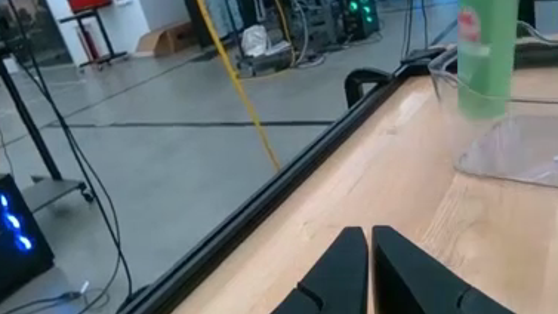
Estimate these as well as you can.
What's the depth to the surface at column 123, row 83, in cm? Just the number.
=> 588.2
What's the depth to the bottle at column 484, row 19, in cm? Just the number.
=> 38.3
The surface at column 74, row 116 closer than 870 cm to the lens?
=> yes
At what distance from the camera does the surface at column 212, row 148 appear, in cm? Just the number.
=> 337.3
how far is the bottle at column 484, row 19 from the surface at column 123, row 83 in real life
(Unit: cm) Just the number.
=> 590.3
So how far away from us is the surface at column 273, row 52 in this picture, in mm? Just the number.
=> 5374
